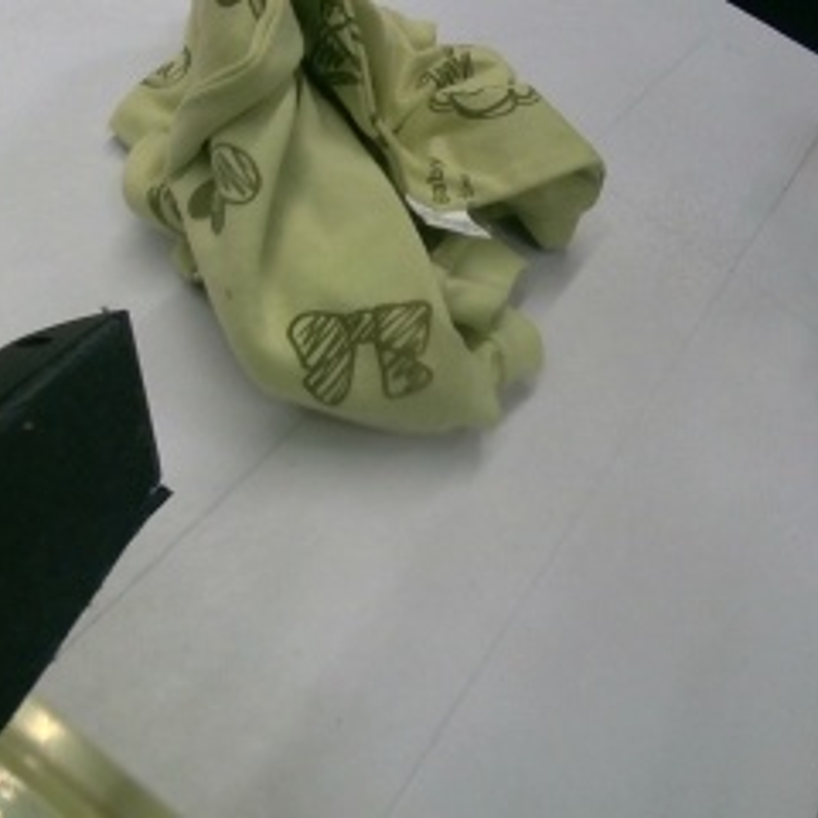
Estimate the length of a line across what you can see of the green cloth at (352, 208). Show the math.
Actual span ≈ 16.4 cm
Edges: (113, 129), (521, 265)
Span in the image = √((521 - 113)² + (265 - 129)²) = 430 px
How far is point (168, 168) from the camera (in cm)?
22.8
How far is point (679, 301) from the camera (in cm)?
32.6
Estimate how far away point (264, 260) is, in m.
0.213
